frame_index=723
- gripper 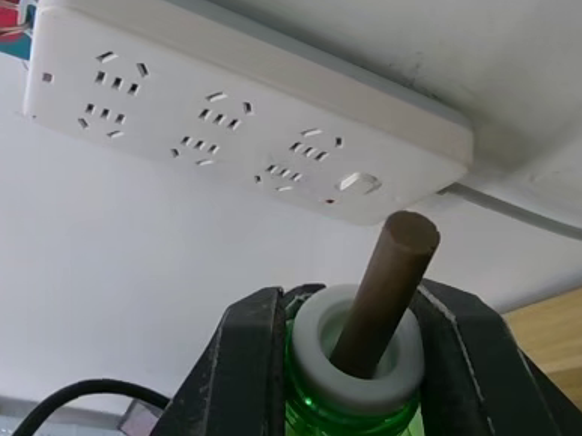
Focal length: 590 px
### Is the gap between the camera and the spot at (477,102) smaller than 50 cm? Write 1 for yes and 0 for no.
1

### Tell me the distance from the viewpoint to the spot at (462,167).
approximately 24.5 cm

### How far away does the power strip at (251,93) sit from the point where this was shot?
approximately 21.4 cm

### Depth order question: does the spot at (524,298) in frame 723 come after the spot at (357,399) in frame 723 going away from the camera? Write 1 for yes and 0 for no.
1

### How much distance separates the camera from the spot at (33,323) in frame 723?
approximately 63.1 cm

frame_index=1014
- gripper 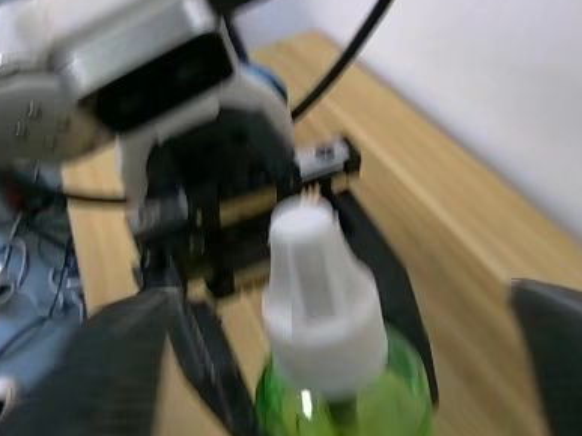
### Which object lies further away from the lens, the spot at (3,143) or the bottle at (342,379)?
the spot at (3,143)

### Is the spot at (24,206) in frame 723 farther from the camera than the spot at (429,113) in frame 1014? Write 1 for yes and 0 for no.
0

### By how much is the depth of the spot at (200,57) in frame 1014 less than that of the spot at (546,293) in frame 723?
28.3 cm

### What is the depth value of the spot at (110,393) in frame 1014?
approximately 7.4 cm

